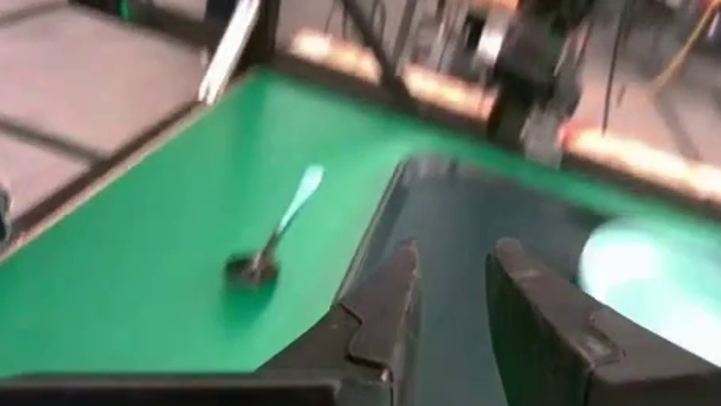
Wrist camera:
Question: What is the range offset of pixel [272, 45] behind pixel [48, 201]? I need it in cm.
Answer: 25.7 centimeters

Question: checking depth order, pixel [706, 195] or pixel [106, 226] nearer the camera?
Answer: pixel [106, 226]

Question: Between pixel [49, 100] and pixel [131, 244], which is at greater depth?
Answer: pixel [49, 100]

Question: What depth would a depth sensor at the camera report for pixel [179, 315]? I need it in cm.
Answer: 39.9 centimeters

